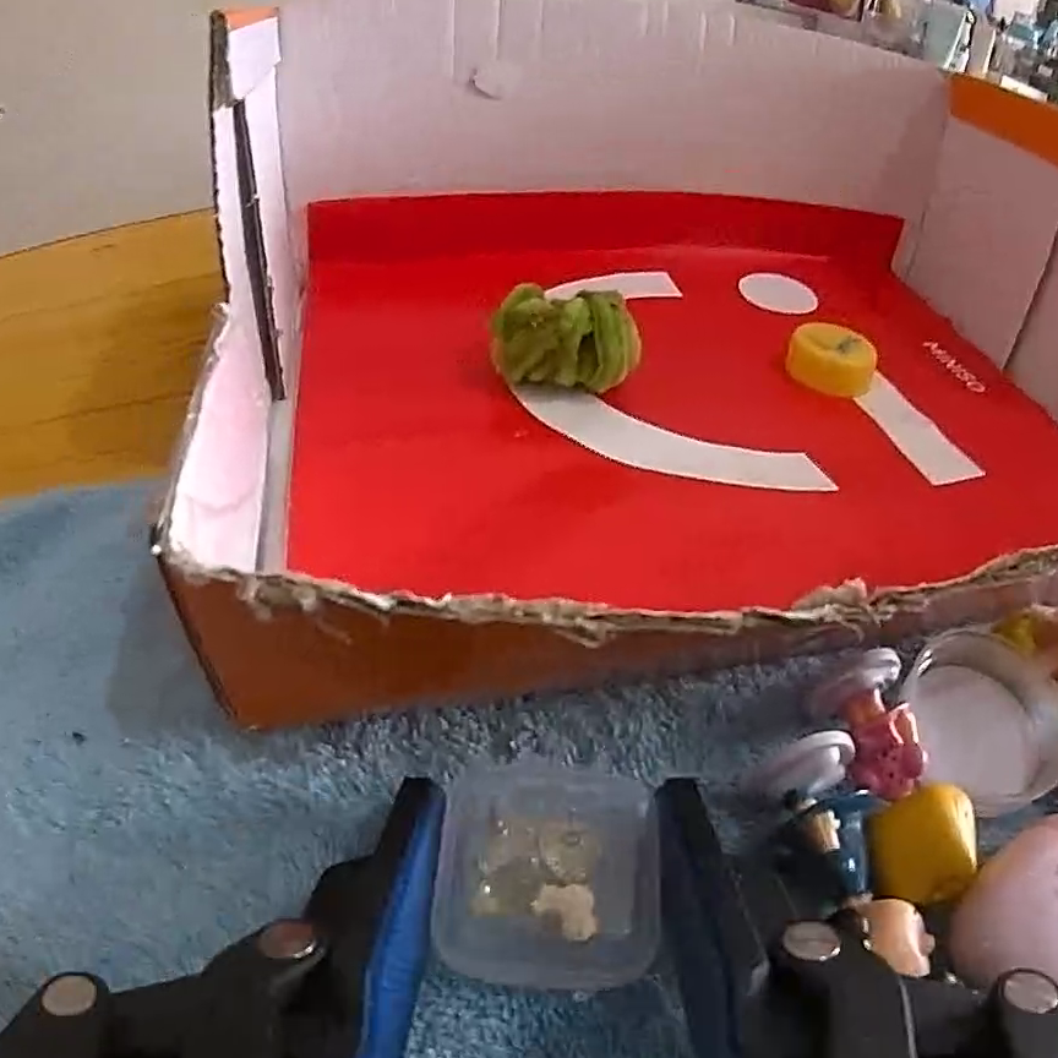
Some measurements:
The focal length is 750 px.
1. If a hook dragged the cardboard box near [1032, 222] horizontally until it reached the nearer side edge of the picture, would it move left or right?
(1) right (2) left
(1) right
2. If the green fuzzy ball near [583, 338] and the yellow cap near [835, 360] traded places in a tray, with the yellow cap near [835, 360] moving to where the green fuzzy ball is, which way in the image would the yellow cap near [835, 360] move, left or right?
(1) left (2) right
(1) left
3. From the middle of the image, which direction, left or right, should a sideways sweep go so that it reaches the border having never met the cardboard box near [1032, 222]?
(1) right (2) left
(2) left
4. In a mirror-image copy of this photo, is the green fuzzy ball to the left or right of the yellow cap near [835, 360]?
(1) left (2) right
(2) right
